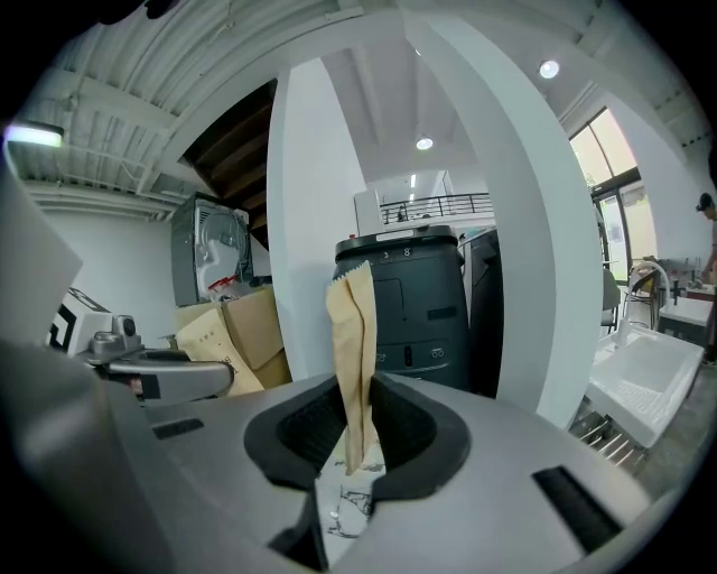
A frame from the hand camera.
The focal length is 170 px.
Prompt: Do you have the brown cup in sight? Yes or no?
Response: no

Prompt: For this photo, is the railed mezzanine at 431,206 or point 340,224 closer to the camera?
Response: point 340,224

